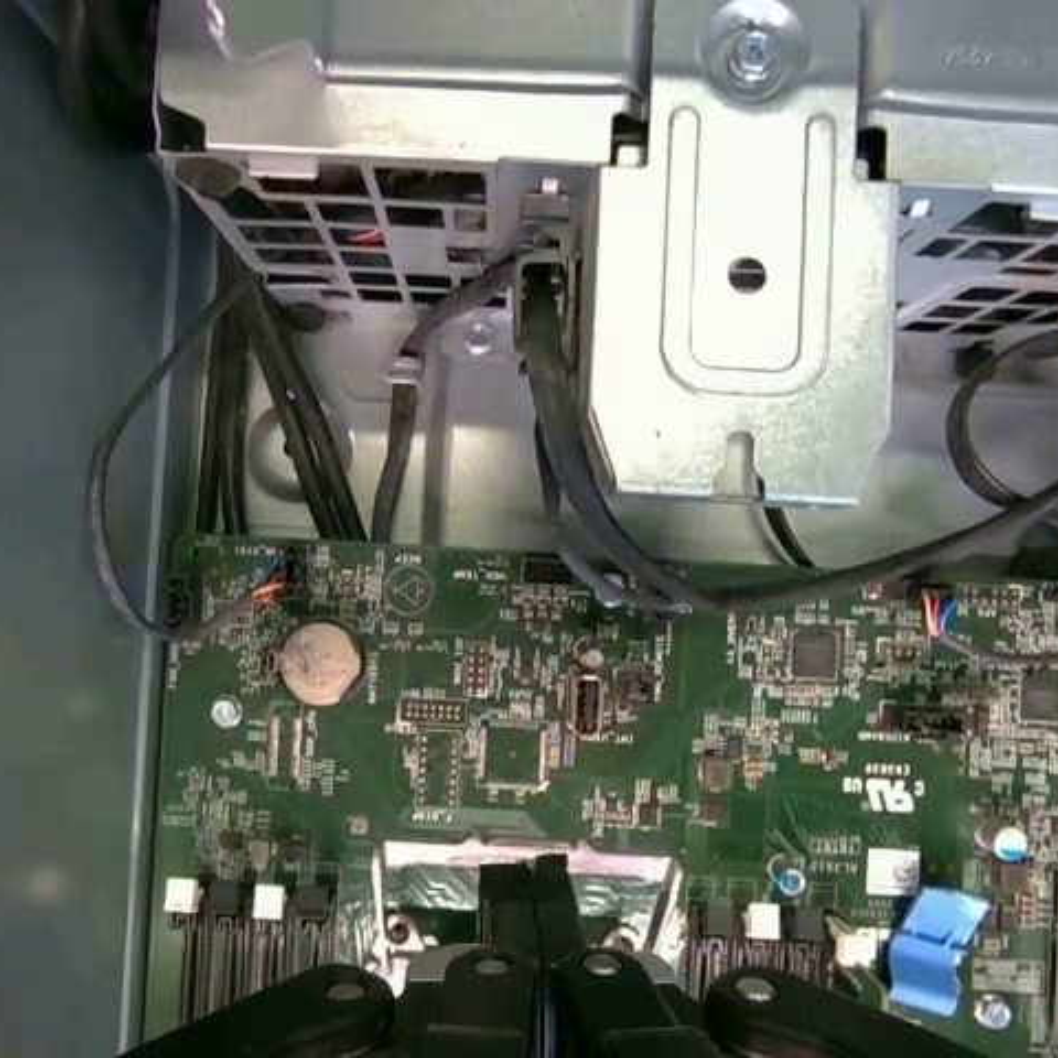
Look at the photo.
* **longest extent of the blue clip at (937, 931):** 0.030m
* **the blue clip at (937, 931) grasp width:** 0.016m
